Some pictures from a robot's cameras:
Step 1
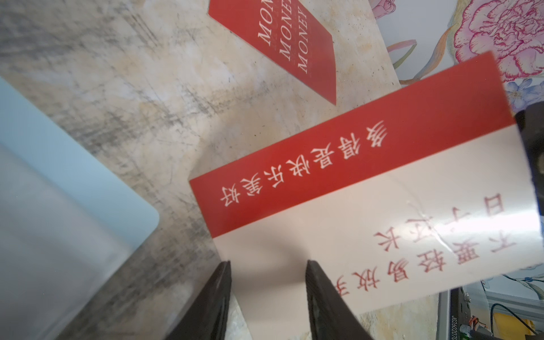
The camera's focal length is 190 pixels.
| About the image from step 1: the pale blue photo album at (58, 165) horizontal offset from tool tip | Left by 3.0 inches |
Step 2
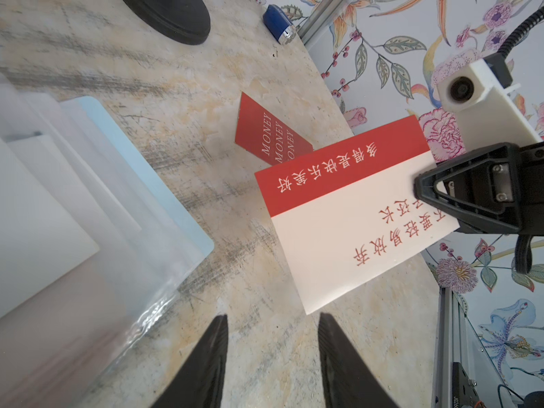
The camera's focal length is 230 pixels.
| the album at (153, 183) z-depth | 7.1 inches |
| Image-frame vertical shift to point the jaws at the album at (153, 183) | Up |
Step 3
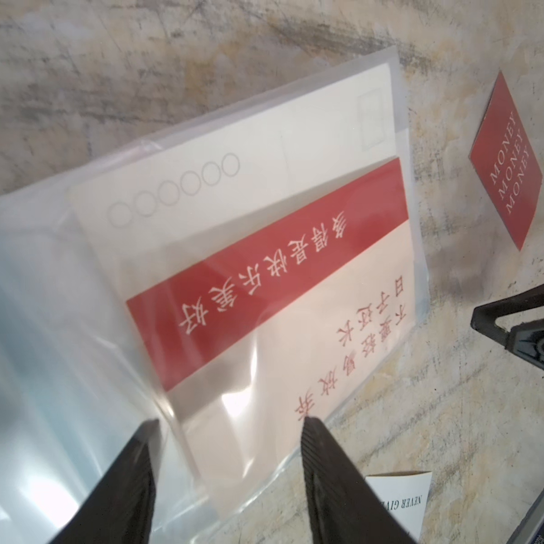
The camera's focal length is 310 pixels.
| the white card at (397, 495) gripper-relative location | Right by 4.9 inches, then down by 6.3 inches, then forward by 2.7 inches |
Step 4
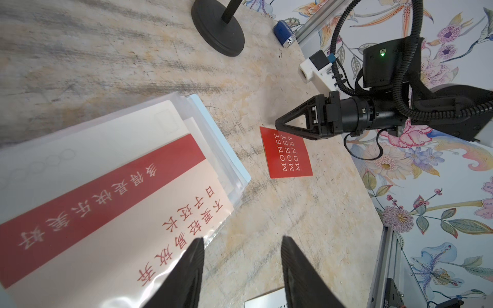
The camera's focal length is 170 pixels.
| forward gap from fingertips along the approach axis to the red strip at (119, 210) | 1.3 inches |
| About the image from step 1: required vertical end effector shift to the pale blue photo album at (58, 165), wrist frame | Up by 2.3 inches |
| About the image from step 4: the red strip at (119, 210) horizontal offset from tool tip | Left by 3.7 inches |
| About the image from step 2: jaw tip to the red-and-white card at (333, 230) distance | 2.9 inches |
